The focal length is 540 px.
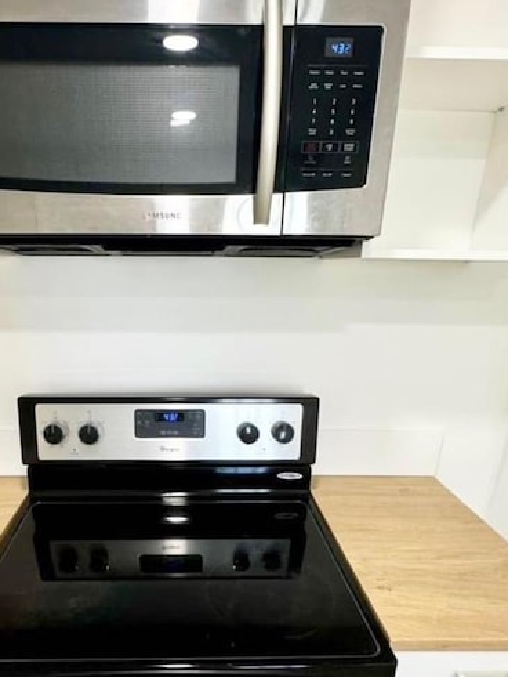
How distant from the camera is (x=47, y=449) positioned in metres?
1.24

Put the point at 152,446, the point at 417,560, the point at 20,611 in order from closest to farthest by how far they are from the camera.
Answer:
the point at 20,611
the point at 417,560
the point at 152,446

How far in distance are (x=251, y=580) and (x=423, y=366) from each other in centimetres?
75

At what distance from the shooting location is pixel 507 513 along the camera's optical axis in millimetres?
1485

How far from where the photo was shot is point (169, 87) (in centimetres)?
91

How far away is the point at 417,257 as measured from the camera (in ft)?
3.71

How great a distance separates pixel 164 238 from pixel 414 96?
2.11 feet

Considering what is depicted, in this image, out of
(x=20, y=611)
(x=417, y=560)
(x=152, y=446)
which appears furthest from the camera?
(x=152, y=446)

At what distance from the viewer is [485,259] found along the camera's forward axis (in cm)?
113

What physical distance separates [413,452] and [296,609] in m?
0.70

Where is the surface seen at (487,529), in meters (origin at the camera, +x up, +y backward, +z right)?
(-0.43, -1.21, 0.51)

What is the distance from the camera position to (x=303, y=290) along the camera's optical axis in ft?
4.57

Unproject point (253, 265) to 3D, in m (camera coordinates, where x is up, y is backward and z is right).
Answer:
(0.16, -1.37, -0.01)

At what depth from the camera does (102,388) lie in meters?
1.35

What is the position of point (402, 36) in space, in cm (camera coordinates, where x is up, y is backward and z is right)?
(44, -95, 22)

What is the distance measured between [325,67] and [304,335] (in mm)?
629

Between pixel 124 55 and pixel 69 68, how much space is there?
87 millimetres

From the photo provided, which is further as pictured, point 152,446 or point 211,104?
point 152,446

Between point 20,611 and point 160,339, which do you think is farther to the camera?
point 160,339

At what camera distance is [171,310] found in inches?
53.4

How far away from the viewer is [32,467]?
48.7 inches

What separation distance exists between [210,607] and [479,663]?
464mm
